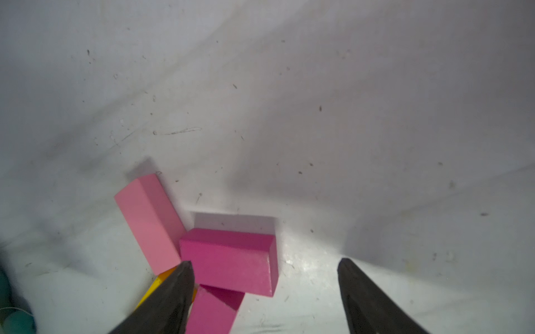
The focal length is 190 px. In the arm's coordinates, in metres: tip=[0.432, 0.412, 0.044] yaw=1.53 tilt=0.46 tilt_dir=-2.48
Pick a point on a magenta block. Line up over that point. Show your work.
Magenta block: pixel (229, 260)
Spot straight below the gripper: (269, 261)
Gap right in the image ≈ -0.024 m
Gap up in the image ≈ -0.004 m
Image right, in the arm's axes = (cos(yaw), sin(yaw)) = (cos(1.53), sin(1.53)) = (0.041, 0.999)
Image up, in the arm's axes = (-sin(yaw), cos(yaw)) = (-0.999, 0.041)
Move = gap right * image right + gap up * image up = -0.024 * (0.041, 0.999) + (-0.004) * (-0.999, 0.041) = (0.003, -0.024) m
Target = tip + move = (0.432, 0.412) + (0.003, -0.024) = (0.435, 0.388) m
Length of the move = sqrt(0.003^2 + (-0.024)^2) = 0.024 m
Lined up before moving (within 0.02 m)? 0.024 >= 0.02, so no
